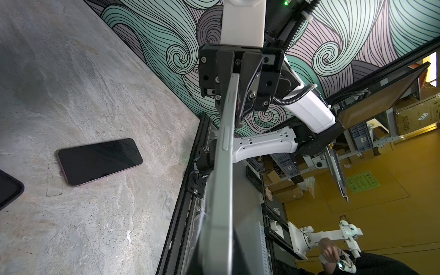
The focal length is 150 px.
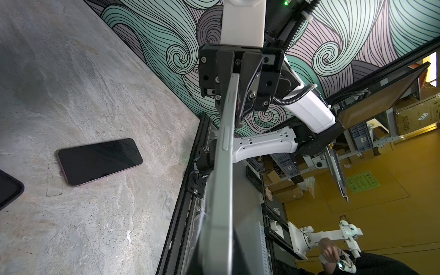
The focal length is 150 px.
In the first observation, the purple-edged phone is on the left.
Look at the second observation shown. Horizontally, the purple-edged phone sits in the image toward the left.
